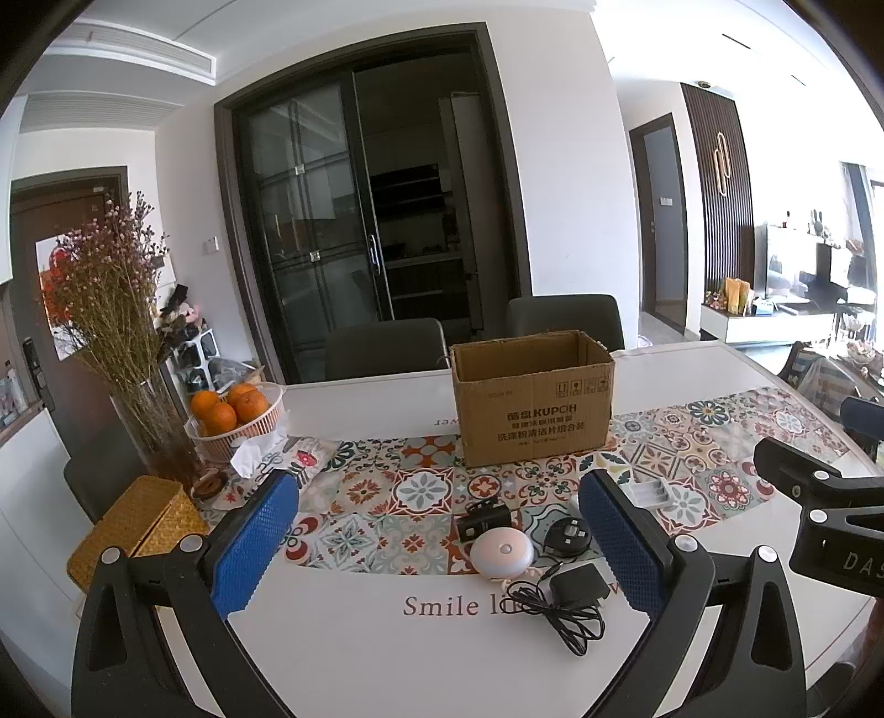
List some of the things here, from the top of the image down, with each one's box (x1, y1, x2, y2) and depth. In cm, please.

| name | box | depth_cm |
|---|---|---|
| dark chair | [507, 294, 625, 351] | 94.7 |
| dark chair | [325, 318, 449, 381] | 92.9 |
| brown cardboard box | [451, 331, 614, 466] | 44.8 |
| glass flower vase | [112, 371, 204, 489] | 42.9 |
| white fruit basket | [185, 383, 284, 463] | 56.9 |
| orange fruit | [190, 390, 220, 420] | 63.7 |
| orange fruit | [234, 391, 270, 424] | 60.8 |
| orange fruit | [203, 402, 237, 436] | 56.7 |
| black plastic device | [456, 495, 512, 543] | 38.8 |
| black plastic device | [544, 517, 592, 558] | 33.1 |
| pink round device | [470, 527, 534, 579] | 32.6 |
| black power adapter | [549, 563, 610, 610] | 26.9 |

